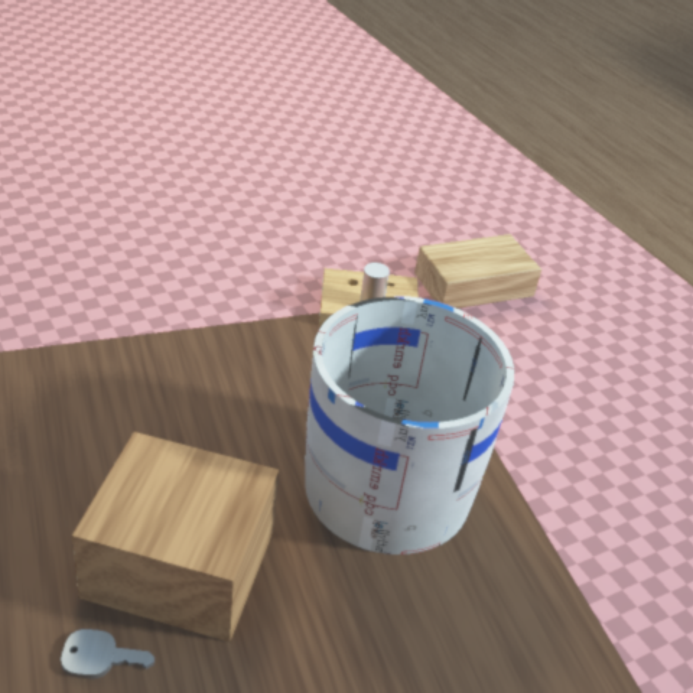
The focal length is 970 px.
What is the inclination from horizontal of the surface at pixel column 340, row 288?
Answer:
Approx. 1 degree
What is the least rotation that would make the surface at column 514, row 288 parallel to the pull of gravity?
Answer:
Approx. 0 degrees
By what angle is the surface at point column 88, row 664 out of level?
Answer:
Approx. 0 degrees
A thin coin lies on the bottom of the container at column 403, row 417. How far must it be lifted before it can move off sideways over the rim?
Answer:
Approx. 9.4 centimeters
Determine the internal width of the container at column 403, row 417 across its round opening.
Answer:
Approx. 9.3 centimeters
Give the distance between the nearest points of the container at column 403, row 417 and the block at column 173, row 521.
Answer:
Approx. 2.3 centimeters
